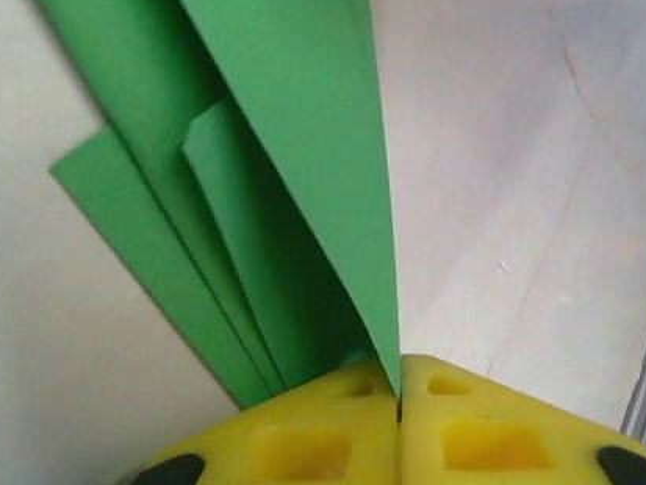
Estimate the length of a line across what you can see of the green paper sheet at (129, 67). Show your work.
Real span: about 1.3 cm
Opposite edges: (92, 89), (193, 31)
Span in pixels = sqrt((193 - 92)^2 + (89 - 31)^2) = 116 px
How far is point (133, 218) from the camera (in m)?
0.068
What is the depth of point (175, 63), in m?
0.070
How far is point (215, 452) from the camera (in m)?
0.065
